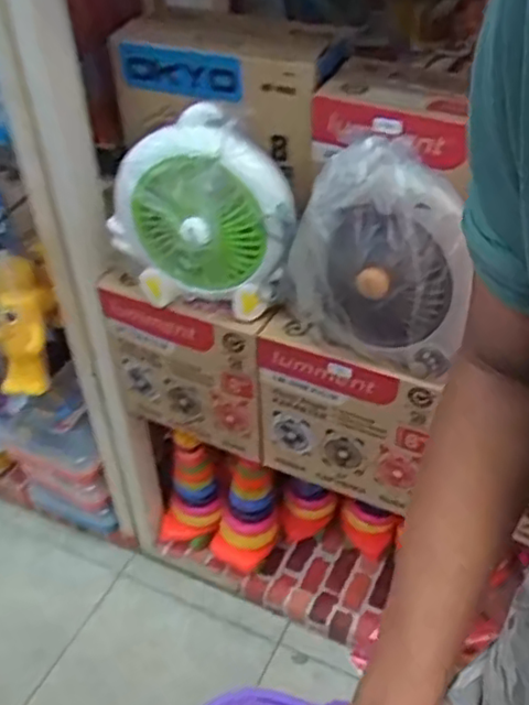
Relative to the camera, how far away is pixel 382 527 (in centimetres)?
149.5

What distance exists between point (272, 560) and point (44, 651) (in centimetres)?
51.3

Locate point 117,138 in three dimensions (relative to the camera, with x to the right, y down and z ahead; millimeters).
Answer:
(-231, -336, 1146)

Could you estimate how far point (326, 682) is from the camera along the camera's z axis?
1.405 metres

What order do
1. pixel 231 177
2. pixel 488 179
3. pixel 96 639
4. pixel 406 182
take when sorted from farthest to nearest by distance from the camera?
pixel 96 639, pixel 231 177, pixel 406 182, pixel 488 179

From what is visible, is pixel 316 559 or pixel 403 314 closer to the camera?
pixel 403 314

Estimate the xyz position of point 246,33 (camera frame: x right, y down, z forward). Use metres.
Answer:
(-0.025, -0.466, 1.067)

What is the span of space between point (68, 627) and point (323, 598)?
1.824 ft

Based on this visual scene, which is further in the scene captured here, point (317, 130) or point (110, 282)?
point (110, 282)

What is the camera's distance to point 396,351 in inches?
35.95

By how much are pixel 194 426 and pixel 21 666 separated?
27.52 inches

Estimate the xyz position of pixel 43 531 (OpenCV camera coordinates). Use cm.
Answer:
(-53.1, 43.2, 167.8)

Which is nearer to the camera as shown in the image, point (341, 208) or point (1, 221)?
point (341, 208)

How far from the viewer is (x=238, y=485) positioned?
1436 millimetres

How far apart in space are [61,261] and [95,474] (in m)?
0.445

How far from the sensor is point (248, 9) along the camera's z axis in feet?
3.633

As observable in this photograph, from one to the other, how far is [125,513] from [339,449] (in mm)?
623

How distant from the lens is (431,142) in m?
0.865

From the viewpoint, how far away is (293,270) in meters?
0.927

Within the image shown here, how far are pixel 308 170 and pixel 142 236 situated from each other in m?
0.241

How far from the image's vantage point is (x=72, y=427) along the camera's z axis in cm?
148.4

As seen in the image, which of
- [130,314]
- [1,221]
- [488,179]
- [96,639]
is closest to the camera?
[488,179]

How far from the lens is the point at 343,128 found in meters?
0.896
